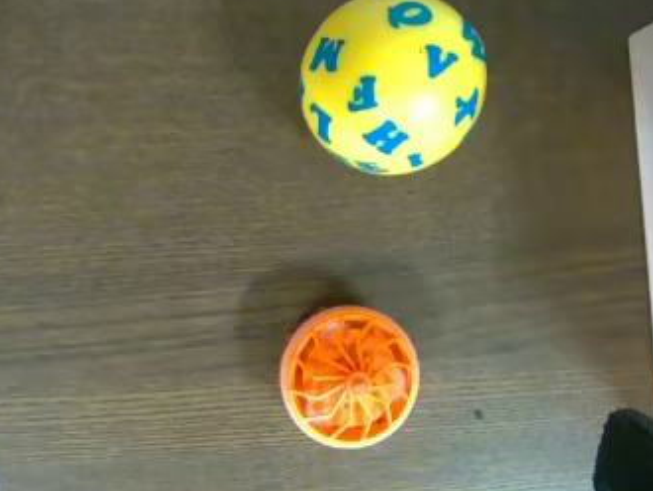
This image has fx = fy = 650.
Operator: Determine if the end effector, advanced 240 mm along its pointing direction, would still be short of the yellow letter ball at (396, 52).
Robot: No.
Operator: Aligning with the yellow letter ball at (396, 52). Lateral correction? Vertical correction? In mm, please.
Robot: 32 mm right; 31 mm up.
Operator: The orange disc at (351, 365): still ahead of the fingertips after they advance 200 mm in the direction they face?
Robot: No.
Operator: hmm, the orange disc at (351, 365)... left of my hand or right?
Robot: Right.
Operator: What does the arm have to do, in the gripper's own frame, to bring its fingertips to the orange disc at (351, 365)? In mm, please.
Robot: 19 mm right; 77 mm down; 116 mm forward.
